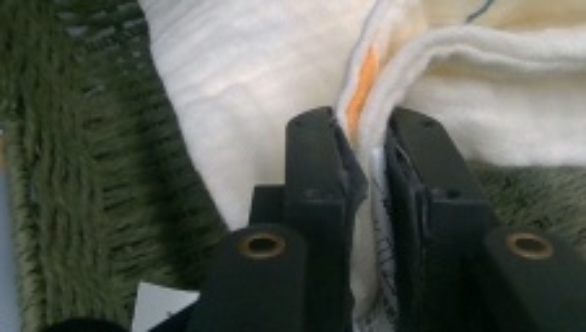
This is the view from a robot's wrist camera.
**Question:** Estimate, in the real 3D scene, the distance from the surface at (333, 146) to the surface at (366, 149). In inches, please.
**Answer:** 0.3 in.

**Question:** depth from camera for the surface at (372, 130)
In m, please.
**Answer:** 0.098 m.

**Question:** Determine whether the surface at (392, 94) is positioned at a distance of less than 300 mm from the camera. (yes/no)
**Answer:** Yes.

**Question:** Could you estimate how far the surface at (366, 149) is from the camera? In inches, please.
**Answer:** 3.8 in.

